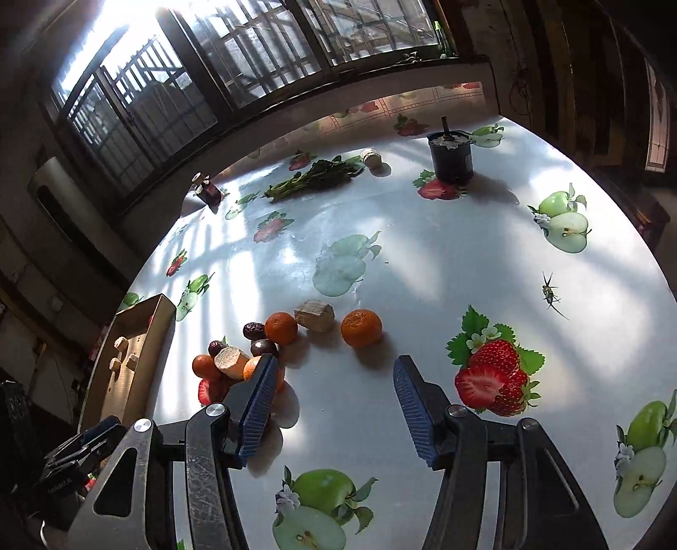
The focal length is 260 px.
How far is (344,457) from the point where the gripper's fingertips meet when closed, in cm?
9.2

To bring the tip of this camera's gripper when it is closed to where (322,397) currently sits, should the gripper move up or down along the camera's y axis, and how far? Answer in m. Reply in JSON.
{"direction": "down", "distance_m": 0.050}

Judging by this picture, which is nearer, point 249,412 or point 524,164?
point 249,412

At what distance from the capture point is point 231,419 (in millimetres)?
71

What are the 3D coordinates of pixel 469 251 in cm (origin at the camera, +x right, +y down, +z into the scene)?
(13.4, -4.1, 23.2)

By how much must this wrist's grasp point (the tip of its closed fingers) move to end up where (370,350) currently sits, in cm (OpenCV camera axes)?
(2.9, 1.2, 8.3)

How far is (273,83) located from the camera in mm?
1012

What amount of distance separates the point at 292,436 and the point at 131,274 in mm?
2129

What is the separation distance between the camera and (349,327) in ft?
0.675

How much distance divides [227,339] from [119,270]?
76.65 inches

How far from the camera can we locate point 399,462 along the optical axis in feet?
0.485

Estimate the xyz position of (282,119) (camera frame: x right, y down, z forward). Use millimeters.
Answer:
(-255, -851, 1059)

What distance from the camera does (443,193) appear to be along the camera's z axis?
0.986 ft

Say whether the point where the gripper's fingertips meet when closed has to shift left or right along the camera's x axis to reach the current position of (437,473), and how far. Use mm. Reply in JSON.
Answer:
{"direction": "right", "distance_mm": 68}

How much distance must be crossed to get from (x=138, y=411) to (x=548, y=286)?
495mm

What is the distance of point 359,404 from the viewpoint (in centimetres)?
18.7

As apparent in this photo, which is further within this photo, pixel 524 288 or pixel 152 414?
pixel 152 414

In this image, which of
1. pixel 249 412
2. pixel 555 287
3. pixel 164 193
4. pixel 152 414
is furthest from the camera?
pixel 164 193

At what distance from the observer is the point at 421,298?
22.3 centimetres

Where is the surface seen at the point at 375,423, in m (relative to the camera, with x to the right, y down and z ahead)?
(0.030, 0.096, 0.173)

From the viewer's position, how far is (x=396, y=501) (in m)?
0.130

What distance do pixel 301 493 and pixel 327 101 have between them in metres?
1.329

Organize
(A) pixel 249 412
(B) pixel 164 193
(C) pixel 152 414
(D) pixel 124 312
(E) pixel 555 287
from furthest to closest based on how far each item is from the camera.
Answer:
(B) pixel 164 193, (D) pixel 124 312, (C) pixel 152 414, (E) pixel 555 287, (A) pixel 249 412

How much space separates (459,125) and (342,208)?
13.59 inches

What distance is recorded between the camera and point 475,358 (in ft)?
0.560

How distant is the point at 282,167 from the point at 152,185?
4.725 feet
